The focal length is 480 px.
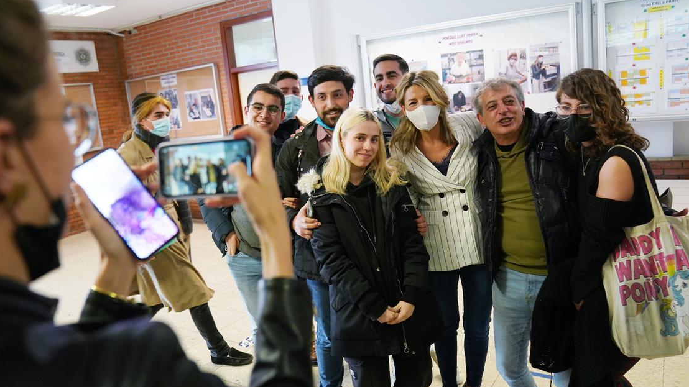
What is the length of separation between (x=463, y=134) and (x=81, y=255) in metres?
5.96

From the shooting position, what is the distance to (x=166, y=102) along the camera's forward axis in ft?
10.4

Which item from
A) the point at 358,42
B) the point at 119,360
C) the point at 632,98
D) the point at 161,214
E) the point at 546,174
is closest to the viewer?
the point at 119,360

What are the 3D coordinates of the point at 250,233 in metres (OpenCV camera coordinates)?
(-0.53, 0.23, 2.75)

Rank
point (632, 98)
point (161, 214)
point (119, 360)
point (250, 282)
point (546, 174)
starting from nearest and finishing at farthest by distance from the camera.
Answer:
point (119, 360) < point (161, 214) < point (546, 174) < point (250, 282) < point (632, 98)

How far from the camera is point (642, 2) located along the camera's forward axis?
4230mm

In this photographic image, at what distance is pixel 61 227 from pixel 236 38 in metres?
7.20

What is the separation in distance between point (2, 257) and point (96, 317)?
0.28 m

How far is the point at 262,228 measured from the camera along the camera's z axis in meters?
0.76

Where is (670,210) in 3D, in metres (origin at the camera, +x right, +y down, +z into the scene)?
(1.27, 0.07, 1.87)

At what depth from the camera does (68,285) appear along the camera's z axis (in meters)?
5.29

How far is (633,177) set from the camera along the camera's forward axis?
1.70 meters

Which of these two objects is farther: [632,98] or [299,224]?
[632,98]

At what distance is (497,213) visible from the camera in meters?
2.16

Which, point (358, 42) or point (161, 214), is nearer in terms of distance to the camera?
point (161, 214)

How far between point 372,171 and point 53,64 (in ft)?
5.57

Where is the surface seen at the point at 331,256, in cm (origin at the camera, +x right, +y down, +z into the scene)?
(-5, 27, 208)

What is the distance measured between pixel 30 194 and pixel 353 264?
1.59 meters

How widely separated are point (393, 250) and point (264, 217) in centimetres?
142

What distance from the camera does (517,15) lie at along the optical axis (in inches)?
187

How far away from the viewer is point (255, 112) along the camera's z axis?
9.30 ft

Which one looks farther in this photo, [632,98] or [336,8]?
[336,8]

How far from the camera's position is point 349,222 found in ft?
6.91
